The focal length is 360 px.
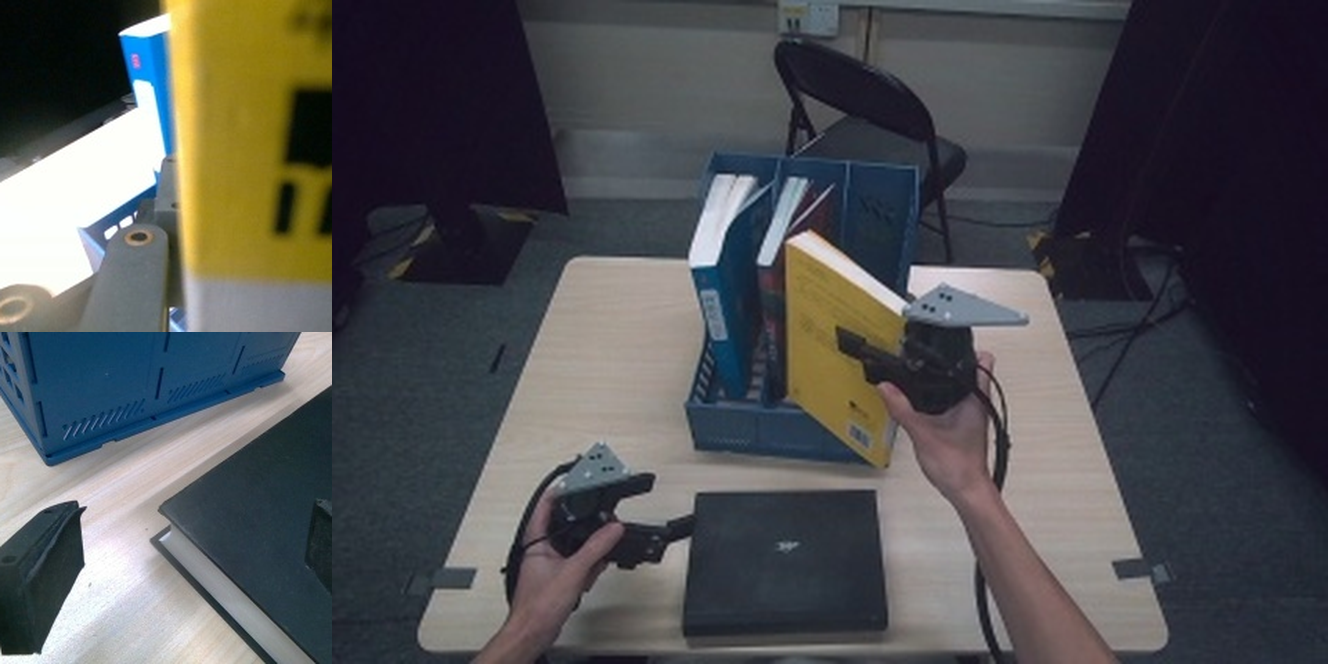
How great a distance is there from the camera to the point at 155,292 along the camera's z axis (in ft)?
0.217

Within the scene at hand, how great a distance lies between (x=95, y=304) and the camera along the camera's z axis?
0.064m

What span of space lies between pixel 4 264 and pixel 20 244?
29mm

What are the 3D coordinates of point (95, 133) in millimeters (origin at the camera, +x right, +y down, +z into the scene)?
(-118, -55, 619)

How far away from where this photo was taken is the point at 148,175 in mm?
515

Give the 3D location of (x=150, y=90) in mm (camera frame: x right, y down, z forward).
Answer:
(-11, -56, 268)

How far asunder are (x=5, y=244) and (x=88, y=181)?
5.21 inches

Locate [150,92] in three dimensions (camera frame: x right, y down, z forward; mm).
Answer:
(-11, -55, 269)

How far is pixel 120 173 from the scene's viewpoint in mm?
525

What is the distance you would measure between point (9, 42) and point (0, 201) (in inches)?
33.95

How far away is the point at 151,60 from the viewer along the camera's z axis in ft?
0.827

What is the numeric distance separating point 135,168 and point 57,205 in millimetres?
118

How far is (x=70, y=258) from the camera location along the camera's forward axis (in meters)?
0.415

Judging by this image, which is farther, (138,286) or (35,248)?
(35,248)

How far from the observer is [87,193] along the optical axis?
0.499m

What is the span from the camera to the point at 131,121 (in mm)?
636

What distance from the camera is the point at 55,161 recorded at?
0.567 metres

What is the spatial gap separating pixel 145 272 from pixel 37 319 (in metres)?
0.020

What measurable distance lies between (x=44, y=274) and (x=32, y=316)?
1.198 ft
